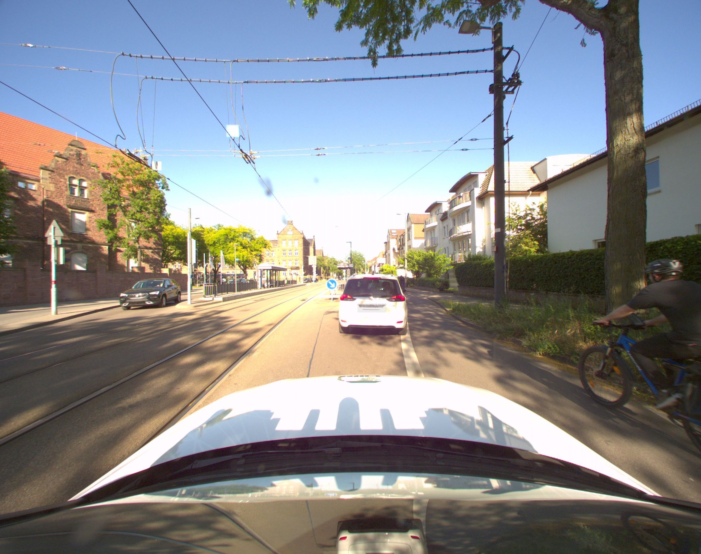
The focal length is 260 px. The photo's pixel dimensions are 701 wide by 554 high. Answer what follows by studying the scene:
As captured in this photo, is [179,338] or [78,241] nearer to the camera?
[179,338]

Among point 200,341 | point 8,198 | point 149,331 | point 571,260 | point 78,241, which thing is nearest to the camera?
point 200,341

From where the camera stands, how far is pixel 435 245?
35.4m

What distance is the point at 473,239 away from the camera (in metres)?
25.4

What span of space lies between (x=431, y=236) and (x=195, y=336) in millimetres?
35350

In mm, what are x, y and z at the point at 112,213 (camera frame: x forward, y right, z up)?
(30487, -28183, 7128)

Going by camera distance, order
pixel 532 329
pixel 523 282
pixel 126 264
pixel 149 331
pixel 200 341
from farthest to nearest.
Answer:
pixel 126 264 > pixel 523 282 > pixel 149 331 > pixel 200 341 > pixel 532 329

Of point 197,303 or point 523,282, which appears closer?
point 523,282

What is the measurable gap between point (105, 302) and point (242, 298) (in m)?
8.44

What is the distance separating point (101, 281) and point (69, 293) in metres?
2.70

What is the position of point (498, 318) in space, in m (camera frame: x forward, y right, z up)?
(7.53, 4.11, -1.23)

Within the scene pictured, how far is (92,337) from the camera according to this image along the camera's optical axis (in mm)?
7415

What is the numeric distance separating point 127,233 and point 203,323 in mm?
30293

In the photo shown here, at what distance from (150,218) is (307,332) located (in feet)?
138

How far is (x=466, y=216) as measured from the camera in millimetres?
26688

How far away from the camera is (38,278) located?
15.7 meters

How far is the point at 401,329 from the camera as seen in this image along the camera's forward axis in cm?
651

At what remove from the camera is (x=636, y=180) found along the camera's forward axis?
4.45m

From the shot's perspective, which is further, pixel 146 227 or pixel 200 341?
pixel 146 227

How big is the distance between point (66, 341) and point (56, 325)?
411cm

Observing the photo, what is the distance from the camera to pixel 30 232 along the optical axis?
27.8m

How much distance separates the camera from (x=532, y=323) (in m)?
5.83

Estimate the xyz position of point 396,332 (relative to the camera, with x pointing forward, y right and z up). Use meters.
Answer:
(6.67, 1.04, -1.44)
